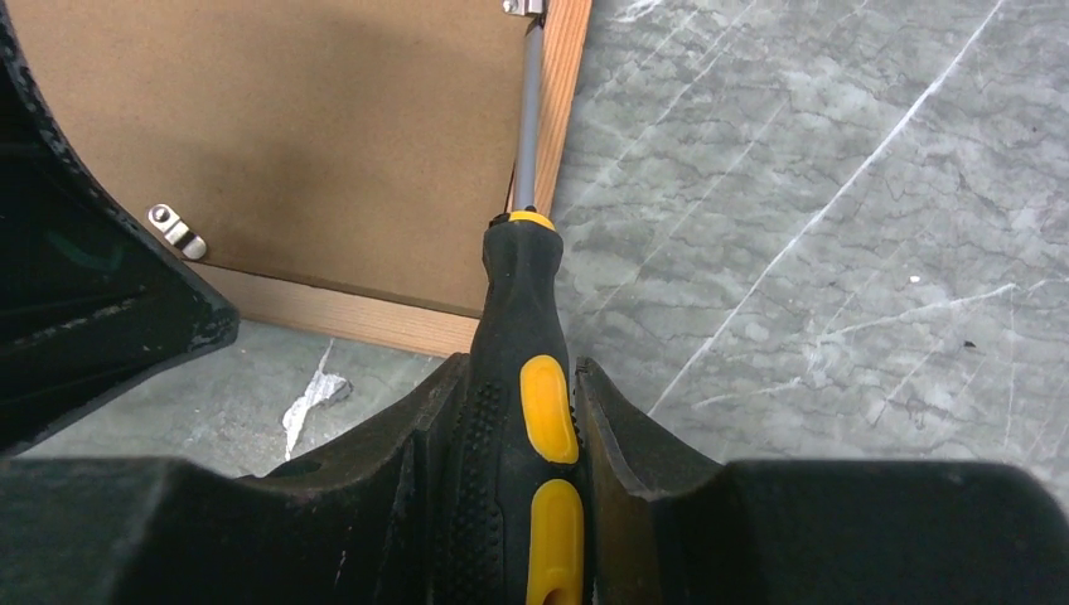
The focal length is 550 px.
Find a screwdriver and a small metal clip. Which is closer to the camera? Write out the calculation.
Screwdriver: pixel (513, 513), depth ≈ 9.4 cm
Small metal clip: pixel (165, 219), depth ≈ 18.5 cm
Compare the depths: 9.4 < 18.5
Closer: screwdriver
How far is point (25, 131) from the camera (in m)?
0.094
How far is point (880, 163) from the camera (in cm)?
22.6
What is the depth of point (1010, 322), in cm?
23.2
